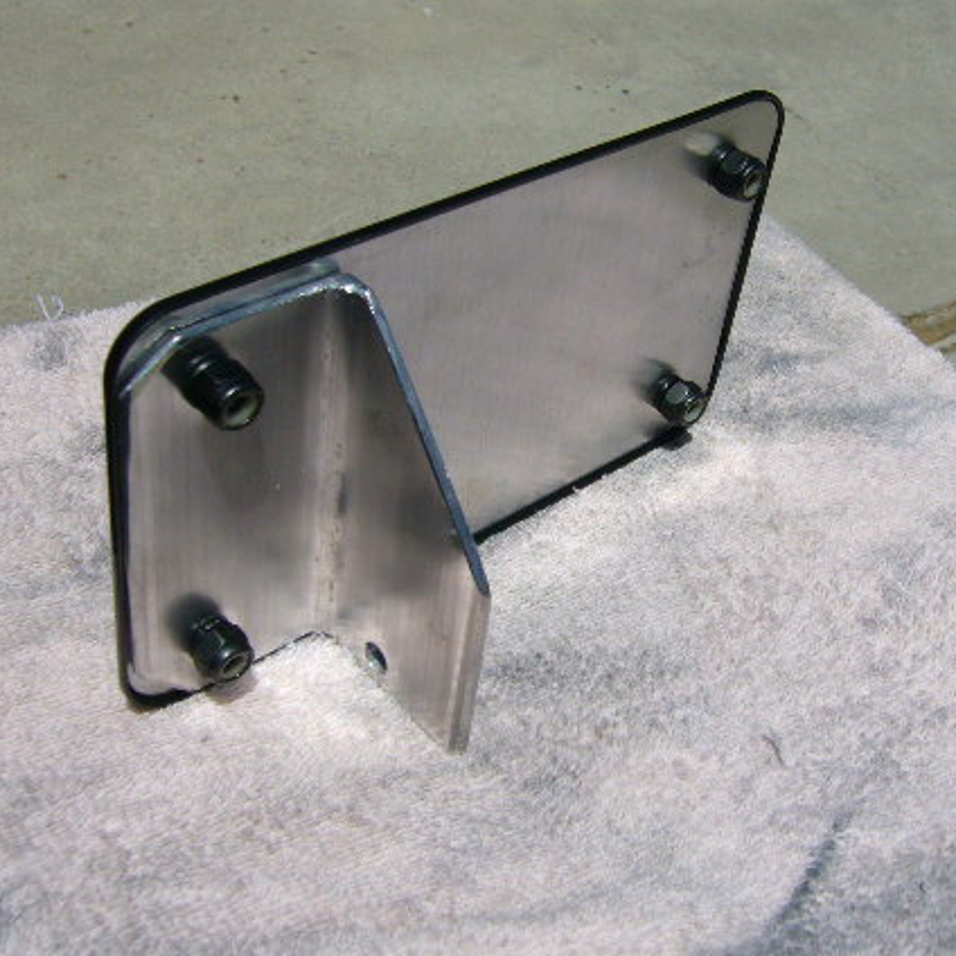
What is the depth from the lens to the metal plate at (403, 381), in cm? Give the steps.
Edge pixels: (128, 694), (779, 102)
Physical span across the view ~ 19.3 cm
Apparent span = sqrt((779 - 128)**2 + (694 - 102)**2) = 880 px
Focal length ~ 1460 px
Distance from the camera = focal length * physical span / apparent span = 1460 * 19.3 / 880 = 32.0 cm
